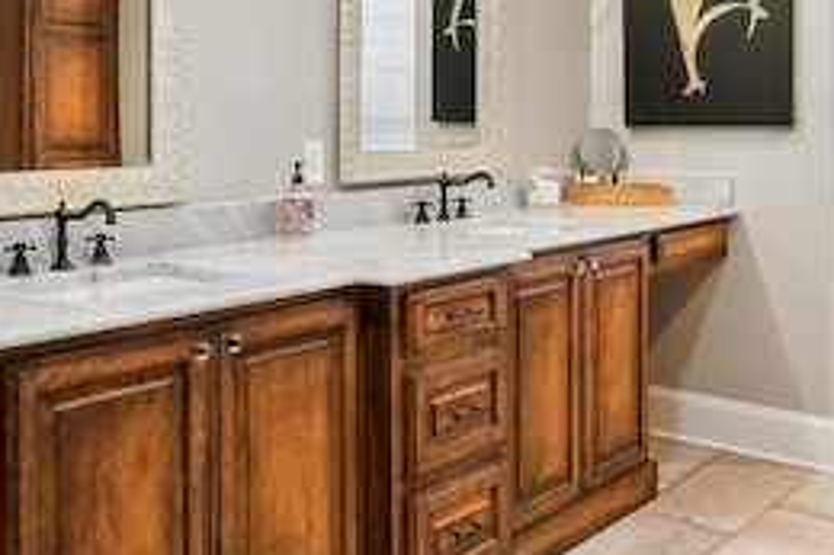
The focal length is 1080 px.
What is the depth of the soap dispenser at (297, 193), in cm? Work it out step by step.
Opposite edges: (298, 159), (296, 237)
True size ~ 21.5 cm
Size in pixels = sqrt((298 - 296)**2 + (237 - 159)**2) = 78 px
Depth = focal length * true size / size in pixels = 1080 * 21.5 / 78 = 297.7 cm
